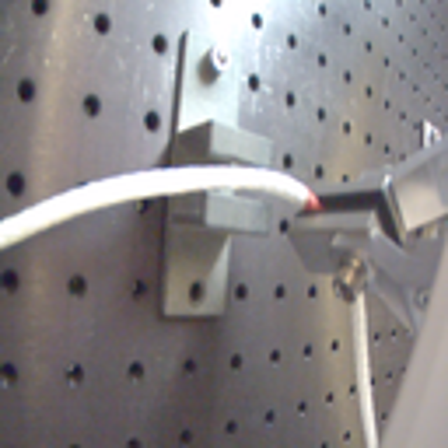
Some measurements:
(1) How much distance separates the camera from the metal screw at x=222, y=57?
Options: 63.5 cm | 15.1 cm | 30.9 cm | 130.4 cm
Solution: 15.1 cm
